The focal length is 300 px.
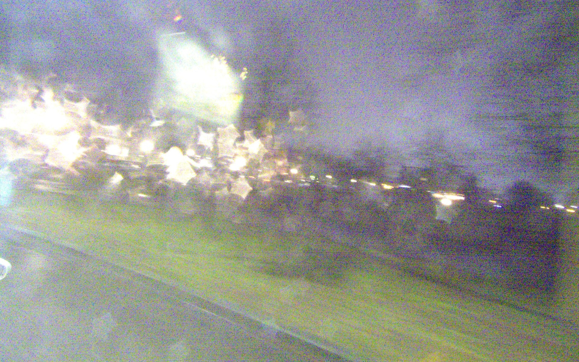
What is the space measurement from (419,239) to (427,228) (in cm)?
296

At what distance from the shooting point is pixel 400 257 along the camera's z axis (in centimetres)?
682

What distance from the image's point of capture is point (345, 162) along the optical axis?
4737 cm

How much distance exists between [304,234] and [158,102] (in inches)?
197

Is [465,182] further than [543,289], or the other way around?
[465,182]

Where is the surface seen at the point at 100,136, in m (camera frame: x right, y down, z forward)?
(-8.55, -2.28, 13.37)

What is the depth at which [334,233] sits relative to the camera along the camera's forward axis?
9.02 meters

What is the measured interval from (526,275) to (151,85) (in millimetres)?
8181

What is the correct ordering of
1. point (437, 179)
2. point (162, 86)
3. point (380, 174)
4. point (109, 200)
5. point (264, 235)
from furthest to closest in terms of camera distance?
point (380, 174) > point (437, 179) > point (109, 200) > point (264, 235) > point (162, 86)

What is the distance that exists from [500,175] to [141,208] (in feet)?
43.9

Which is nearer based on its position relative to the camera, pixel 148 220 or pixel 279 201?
pixel 148 220

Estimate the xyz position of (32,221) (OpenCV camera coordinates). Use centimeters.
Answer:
(-513, 62, 590)

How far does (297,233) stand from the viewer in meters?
8.23

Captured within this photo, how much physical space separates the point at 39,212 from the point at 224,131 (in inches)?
195

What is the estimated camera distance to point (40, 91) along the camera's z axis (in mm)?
30551

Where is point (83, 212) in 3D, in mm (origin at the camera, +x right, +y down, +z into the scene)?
(-5365, 582, 7710)

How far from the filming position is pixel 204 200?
1440 centimetres

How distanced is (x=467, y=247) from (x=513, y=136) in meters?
4.08

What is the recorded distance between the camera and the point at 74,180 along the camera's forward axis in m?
19.1

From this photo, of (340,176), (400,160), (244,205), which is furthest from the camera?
(340,176)

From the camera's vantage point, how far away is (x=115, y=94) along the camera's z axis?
43.9ft

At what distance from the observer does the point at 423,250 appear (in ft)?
25.9
